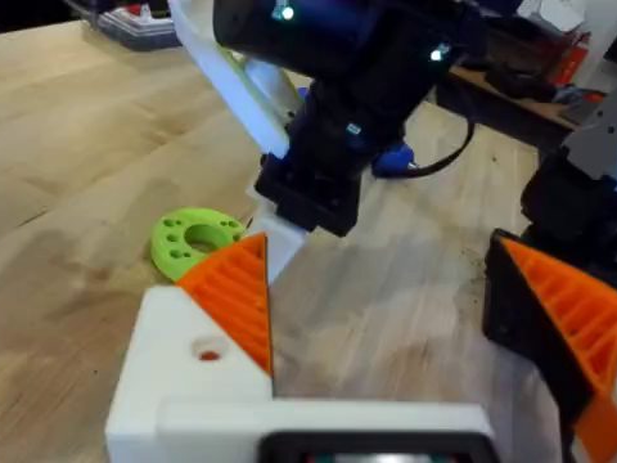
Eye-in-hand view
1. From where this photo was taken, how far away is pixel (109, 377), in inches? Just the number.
11.3
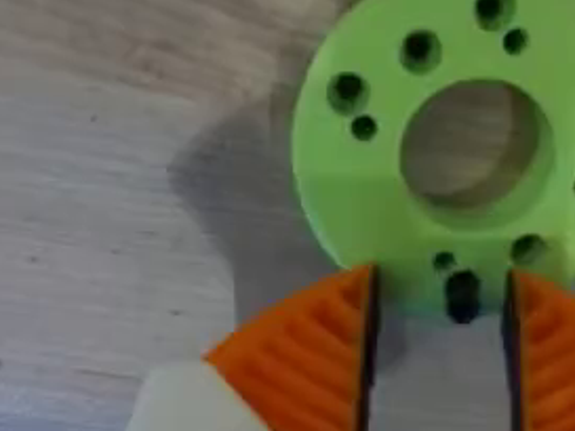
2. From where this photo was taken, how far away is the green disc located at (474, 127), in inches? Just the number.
7.8
